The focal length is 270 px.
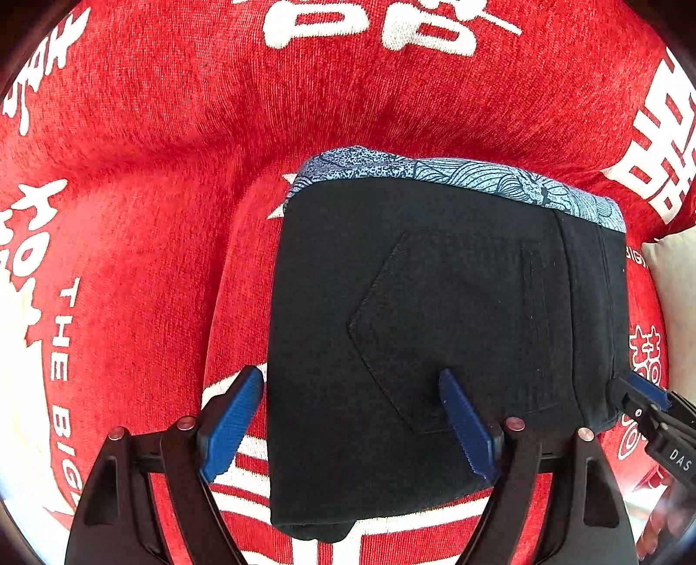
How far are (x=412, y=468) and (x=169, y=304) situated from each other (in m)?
0.204

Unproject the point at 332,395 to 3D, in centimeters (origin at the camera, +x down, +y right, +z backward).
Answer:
(4.0, -0.7, -10.3)

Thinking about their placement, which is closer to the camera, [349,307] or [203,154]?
[349,307]

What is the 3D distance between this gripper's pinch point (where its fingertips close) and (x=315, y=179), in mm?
100

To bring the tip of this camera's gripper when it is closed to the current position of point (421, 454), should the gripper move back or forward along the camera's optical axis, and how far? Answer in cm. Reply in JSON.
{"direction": "back", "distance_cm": 3.5}

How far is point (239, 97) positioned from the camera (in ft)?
0.470

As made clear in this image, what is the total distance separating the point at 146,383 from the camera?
157 mm

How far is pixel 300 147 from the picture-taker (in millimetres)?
210

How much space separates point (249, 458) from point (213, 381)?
63 mm

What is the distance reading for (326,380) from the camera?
0.344 ft

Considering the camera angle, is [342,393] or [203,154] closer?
[342,393]

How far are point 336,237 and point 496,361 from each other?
3.85 inches

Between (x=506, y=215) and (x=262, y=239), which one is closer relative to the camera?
(x=506, y=215)

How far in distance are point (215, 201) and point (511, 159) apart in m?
0.290

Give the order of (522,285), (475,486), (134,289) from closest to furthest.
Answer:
(475,486), (522,285), (134,289)

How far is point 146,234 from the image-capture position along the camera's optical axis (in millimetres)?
188

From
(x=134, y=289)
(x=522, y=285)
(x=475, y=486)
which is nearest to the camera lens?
(x=475, y=486)

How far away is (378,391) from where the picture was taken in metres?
0.104

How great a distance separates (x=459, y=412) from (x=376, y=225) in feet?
0.295

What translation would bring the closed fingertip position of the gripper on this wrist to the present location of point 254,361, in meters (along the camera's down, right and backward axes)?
(0.012, -0.067, -0.046)

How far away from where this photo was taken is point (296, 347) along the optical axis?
111 millimetres

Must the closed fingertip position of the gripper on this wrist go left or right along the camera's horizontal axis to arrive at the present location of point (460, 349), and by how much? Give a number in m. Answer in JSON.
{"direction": "right", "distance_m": 0.050}

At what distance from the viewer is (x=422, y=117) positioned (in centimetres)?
17.1

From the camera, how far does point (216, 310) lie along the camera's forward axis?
0.197 m

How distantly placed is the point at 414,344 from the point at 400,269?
1.35 inches

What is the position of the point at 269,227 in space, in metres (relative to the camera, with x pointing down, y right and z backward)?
(-0.056, -0.067, -0.207)

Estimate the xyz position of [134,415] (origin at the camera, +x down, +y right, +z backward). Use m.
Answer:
(0.096, -0.172, -0.144)
